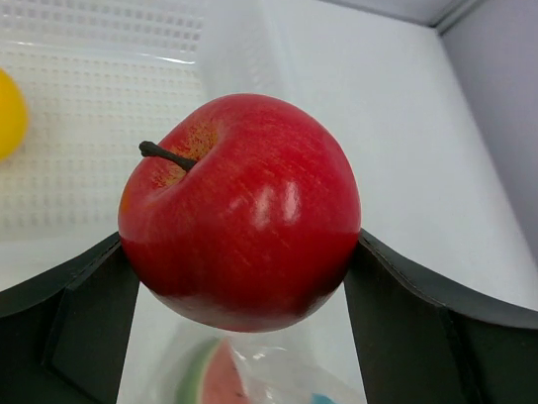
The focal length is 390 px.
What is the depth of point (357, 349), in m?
0.124
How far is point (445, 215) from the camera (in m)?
0.511
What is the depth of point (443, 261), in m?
0.476
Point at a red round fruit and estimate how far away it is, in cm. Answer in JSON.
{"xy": [240, 240], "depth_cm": 9.6}
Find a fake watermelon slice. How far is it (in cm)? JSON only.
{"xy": [210, 392], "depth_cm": 31.3}
